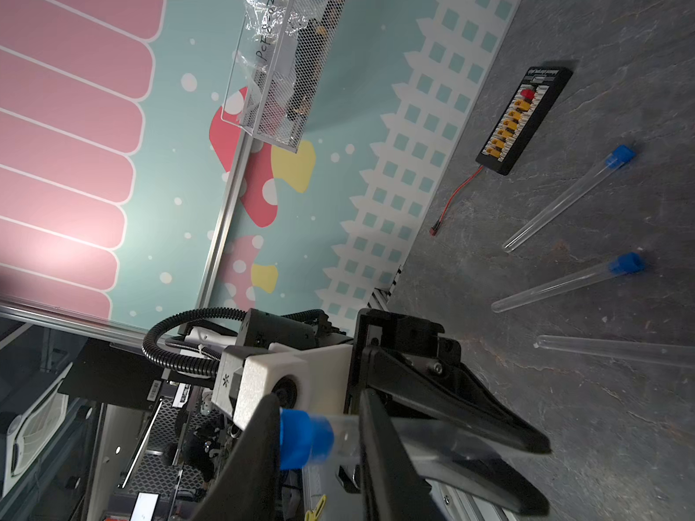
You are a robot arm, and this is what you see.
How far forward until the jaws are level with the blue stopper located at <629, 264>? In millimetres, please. ~177 millimetres
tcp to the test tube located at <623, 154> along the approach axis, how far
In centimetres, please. ~25.0 centimetres
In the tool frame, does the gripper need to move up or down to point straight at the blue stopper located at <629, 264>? Down
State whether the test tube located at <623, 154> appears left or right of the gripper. Right
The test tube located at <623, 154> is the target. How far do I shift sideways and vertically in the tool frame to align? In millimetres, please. 311 millimetres right, then 35 millimetres up
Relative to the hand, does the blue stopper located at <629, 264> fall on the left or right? Right
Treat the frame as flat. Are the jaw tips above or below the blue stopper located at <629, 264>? Below
